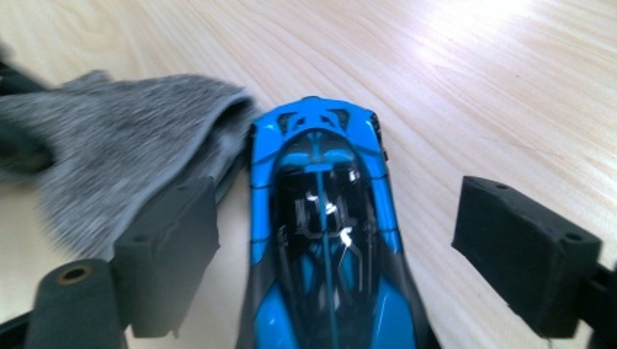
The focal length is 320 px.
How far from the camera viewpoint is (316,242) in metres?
0.117

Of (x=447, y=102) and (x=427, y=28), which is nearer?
(x=447, y=102)

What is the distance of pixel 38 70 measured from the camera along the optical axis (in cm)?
23.8

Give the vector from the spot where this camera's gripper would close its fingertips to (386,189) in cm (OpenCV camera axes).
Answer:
(2.5, 0.0, 2.5)

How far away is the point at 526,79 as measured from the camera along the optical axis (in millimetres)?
200

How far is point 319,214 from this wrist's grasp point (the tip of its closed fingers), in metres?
0.013

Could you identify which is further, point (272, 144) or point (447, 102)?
point (447, 102)

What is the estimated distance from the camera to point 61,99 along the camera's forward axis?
15.2 cm

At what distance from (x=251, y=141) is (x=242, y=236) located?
4.7 centimetres

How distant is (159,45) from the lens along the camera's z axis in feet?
0.802

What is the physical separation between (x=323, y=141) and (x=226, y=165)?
2.00 inches

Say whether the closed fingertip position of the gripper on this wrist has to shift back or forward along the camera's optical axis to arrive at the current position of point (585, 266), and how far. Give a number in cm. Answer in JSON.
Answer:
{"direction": "back", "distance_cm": 5.1}

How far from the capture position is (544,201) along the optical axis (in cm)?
15.5

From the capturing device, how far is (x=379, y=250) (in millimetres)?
118

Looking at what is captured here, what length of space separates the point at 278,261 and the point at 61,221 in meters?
0.093

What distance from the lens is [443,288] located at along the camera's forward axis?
137mm

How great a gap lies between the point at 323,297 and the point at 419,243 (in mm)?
62

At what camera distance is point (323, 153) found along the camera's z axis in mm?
146

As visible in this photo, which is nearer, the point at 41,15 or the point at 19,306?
the point at 19,306

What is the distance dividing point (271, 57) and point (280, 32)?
0.030 m

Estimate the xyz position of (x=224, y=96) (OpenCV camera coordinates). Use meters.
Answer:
(-0.043, -0.040, 0.164)

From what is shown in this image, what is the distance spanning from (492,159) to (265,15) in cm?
20.1

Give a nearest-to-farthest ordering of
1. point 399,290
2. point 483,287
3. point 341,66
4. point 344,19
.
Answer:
point 399,290 → point 483,287 → point 341,66 → point 344,19

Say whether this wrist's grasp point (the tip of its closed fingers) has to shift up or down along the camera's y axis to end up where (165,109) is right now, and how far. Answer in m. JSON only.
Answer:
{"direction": "up", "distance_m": 0.038}

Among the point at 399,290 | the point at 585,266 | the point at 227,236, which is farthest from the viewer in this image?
the point at 227,236

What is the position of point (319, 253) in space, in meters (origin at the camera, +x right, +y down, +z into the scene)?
(0.004, 0.029, 0.115)

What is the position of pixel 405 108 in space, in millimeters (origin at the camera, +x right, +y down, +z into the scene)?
(60, -40, 194)
